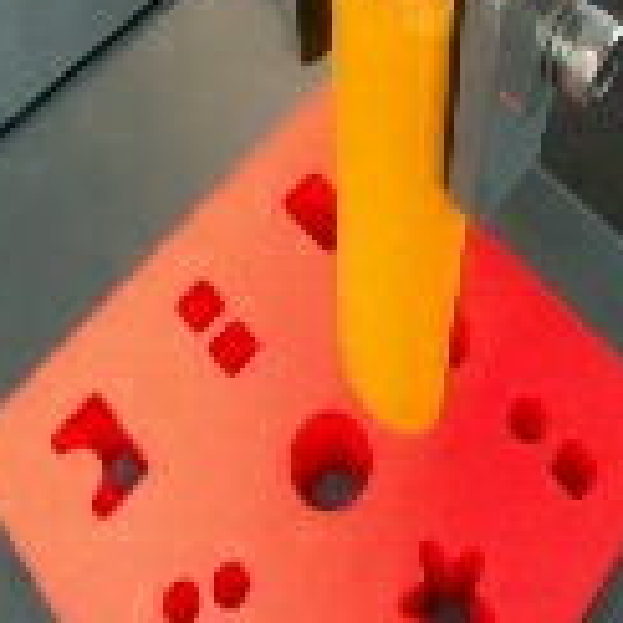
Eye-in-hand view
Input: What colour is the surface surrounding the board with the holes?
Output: The surface around the board is grey.
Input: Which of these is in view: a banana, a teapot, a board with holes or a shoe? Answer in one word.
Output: Board
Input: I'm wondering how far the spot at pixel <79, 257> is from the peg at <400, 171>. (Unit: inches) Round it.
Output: roughly 14 inches
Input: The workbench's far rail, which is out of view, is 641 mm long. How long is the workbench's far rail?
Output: 641 mm
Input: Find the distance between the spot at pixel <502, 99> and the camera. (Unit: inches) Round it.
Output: roughly 5 inches
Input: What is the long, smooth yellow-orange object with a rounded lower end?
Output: It looks like a yellow-orange peg or rod.
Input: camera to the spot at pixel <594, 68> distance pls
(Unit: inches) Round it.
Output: roughly 4 inches
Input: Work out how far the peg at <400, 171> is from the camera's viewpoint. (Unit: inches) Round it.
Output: roughly 6 inches
